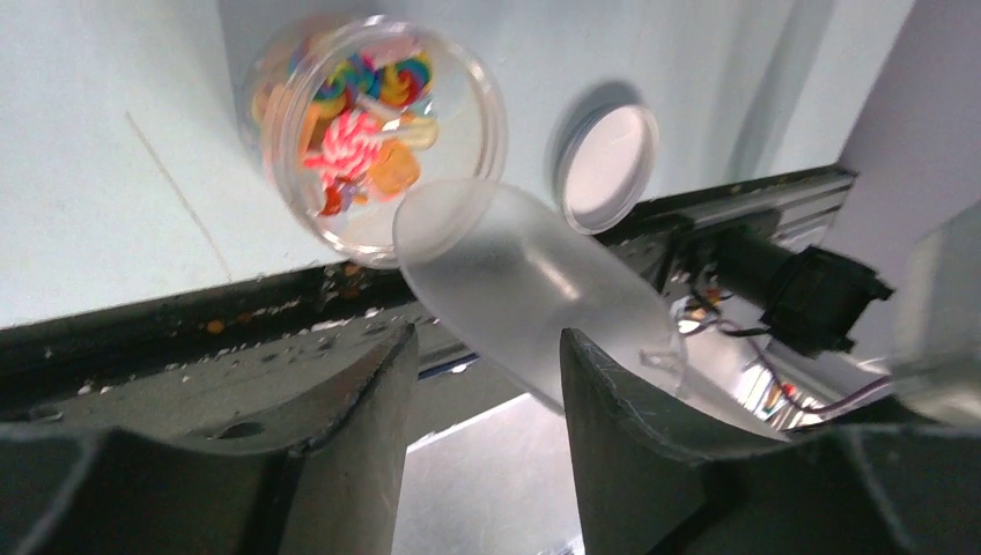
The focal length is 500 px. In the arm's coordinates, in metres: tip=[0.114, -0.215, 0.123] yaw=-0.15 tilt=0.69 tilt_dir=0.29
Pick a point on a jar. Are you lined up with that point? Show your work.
Jar: at (455, 109)
Going straight down, the gripper lands at: (394, 255)
Gap right in the picture ≈ 0.066 m
Gap up in the picture ≈ 0.030 m
Picture right, in the arm's axes = (cos(yaw), sin(yaw)) = (cos(-0.15), sin(-0.15)) = (0.989, -0.149)
Picture up, in the arm's axes = (-sin(yaw), cos(yaw)) = (0.149, 0.989)
Move = gap right · picture right + gap up · picture up = 0.066 · (0.989, -0.149) + 0.030 · (0.149, 0.989) = (0.070, 0.020) m
Target = tip + move = (0.114, -0.215) + (0.070, 0.020) = (0.184, -0.195) m
Length of the move = √(0.070² + 0.020²) = 0.073 m
Lined up (within 0.02 m)? 0.073 ≥ 0.02, so no
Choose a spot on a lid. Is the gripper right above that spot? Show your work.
Lid: at (607, 155)
Going straight down, the gripper lands at: (394, 255)
Gap right in the picture ≈ 0.183 m
Gap up in the picture ≈ -0.020 m, after correcting for the viewing angle (in raw pixels, the point is above the landing spot)
Picture right, in the arm's axes = (cos(yaw), sin(yaw)) = (cos(-0.15), sin(-0.15)) = (0.989, -0.149)
Picture up, in the arm's axes = (-sin(yaw), cos(yaw)) = (0.149, 0.989)
Move = gap right · picture right + gap up · picture up = 0.183 · (0.989, -0.149) + (-0.020) · (0.149, 0.989) = (0.178, -0.047) m
Target = tip + move = (0.114, -0.215) + (0.178, -0.047) = (0.292, -0.262) m
Length of the move = √(0.178² + (-0.047)²) = 0.184 m
Lined up (within 0.02 m)? 0.184 ≥ 0.02, so no
